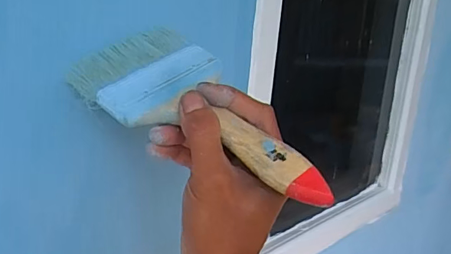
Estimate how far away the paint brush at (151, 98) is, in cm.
29.9
